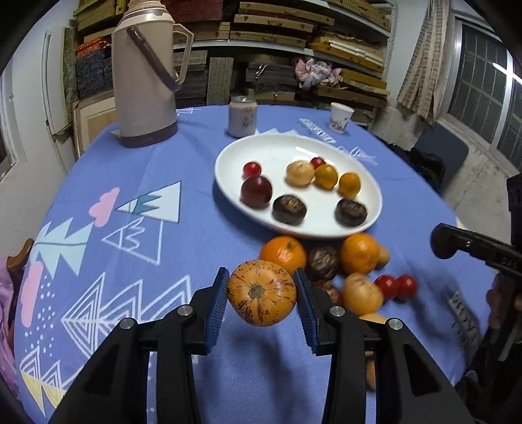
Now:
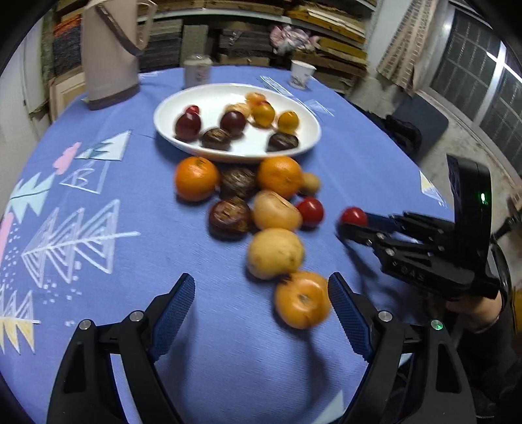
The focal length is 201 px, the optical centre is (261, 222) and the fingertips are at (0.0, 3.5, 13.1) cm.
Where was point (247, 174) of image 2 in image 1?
[331, 254]
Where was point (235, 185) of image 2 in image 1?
[322, 267]
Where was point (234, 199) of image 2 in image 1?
[325, 284]
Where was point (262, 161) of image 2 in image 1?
[345, 239]
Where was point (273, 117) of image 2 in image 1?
[336, 180]
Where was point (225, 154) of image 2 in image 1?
[311, 234]
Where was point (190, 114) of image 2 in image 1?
[259, 179]
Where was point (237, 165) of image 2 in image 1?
[319, 242]
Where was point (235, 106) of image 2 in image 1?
[300, 167]
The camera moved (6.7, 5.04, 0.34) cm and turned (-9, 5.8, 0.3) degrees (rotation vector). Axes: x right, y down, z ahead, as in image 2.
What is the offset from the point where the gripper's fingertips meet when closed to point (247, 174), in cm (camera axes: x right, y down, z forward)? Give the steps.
Same point in image 1: (331, 254)
Lens distortion: too large to triangulate
Depth ≈ 20.5 cm
Right of the camera = (x − centre x) × depth ÷ focal length = (247 − 261) × 20.5 ÷ 201 = -1.4 cm
Down from the camera = (y − centre y) × depth ÷ focal length = (174 − 222) × 20.5 ÷ 201 = -4.9 cm
From the fingertips = (right, down, depth) − fingertips = (-1.4, -4.9, 20.5) − (0.0, 3.5, 13.1) = (-1.4, -8.4, 7.4) cm
Between the fingers? no
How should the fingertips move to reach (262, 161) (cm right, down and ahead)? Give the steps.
Same point in image 1: (345, 239)
Lens distortion: too large to triangulate
Depth ≈ 21.8 cm
Right of the camera ≈ 0.1 cm
Down from the camera ≈ -6.8 cm
From the fingertips = (right, down, depth) − fingertips = (0.1, -6.8, 21.8) − (0.0, 3.5, 13.1) = (0.1, -10.3, 8.7) cm
Between the fingers? no
